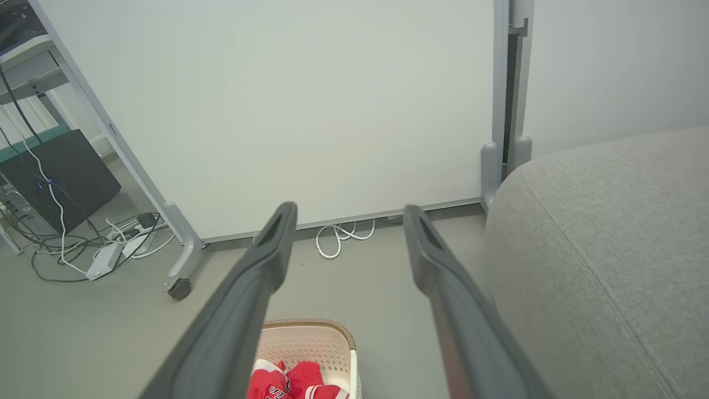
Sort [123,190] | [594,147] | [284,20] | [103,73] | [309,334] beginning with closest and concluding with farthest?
1. [594,147]
2. [309,334]
3. [284,20]
4. [103,73]
5. [123,190]

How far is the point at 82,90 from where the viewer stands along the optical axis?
654mm

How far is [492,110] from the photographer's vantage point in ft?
2.049

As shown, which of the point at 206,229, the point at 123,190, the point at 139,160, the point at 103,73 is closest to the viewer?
the point at 103,73

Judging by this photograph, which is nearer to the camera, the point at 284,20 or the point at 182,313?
the point at 284,20

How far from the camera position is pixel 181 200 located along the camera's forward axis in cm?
83.8

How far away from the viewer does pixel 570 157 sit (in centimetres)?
36.7

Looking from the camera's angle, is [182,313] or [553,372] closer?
[553,372]

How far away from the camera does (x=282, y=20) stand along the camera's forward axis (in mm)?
550

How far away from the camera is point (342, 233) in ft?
2.934

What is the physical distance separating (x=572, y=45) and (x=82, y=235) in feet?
6.942

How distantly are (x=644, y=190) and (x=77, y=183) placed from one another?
7.748 ft

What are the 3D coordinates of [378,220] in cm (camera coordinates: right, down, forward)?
(8.7, 7.5, 90.6)

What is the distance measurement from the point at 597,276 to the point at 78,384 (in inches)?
42.99

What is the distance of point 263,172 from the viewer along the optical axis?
0.759m

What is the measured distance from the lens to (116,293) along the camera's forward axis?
3.010 feet

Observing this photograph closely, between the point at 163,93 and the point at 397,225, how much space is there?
0.730 meters

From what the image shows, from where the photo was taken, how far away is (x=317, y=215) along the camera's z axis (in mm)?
836

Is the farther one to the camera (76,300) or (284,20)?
(76,300)

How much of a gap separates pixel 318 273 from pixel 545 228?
0.598 m

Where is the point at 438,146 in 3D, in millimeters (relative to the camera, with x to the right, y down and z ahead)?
(217, -131, 683)

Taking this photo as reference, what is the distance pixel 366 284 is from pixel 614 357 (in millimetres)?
548

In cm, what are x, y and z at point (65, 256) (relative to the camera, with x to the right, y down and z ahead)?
(-136.7, 27.8, 121.9)
